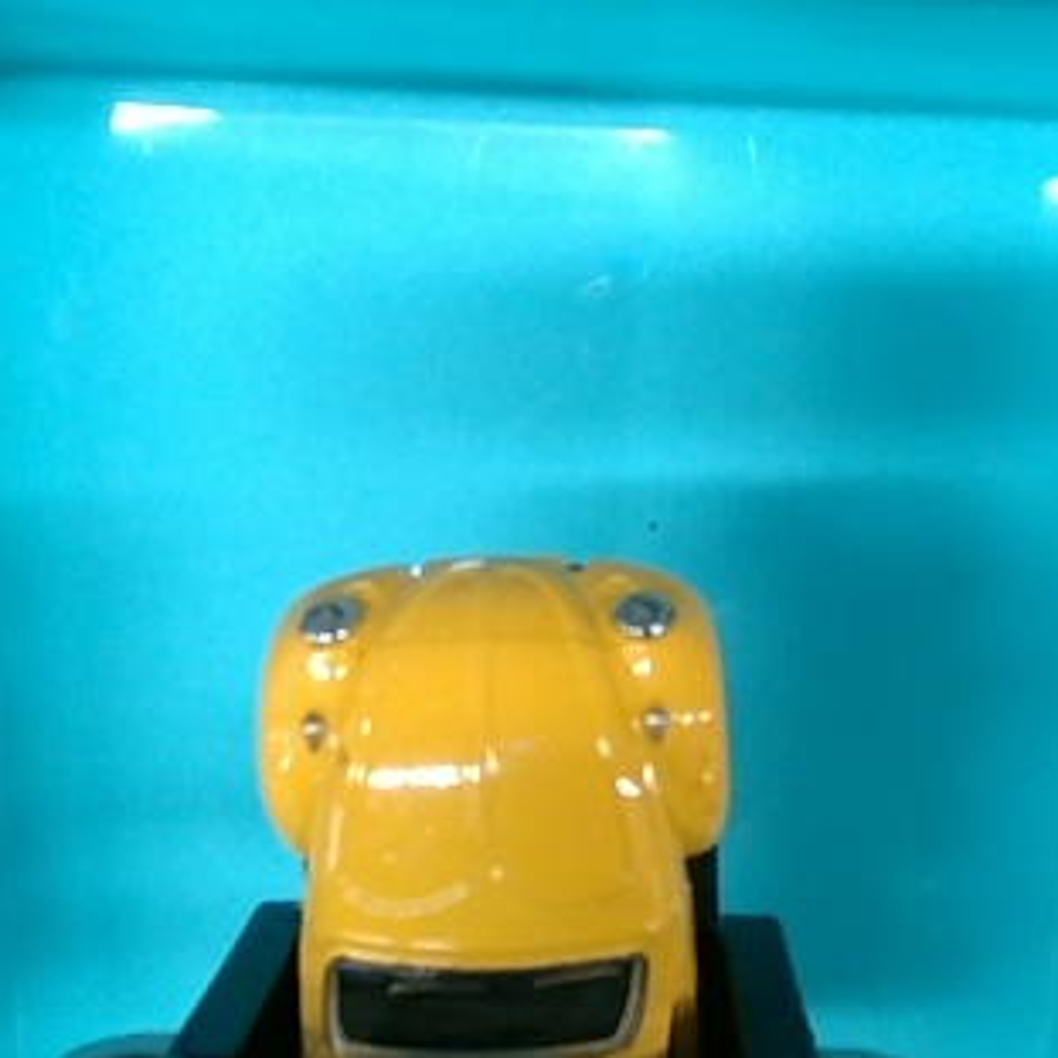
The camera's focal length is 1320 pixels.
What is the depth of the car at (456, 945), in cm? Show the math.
Actual span ~ 3.9 cm
Opposite edges: (301, 945), (705, 945)
Apparent span = 705 - 301 = 404 px
Depth = focal length * actual span / apparent span = 1320 * 3.9 / 404 = 12.7 cm
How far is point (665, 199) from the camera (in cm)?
24.1
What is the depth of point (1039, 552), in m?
0.252
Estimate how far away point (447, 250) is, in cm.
24.5
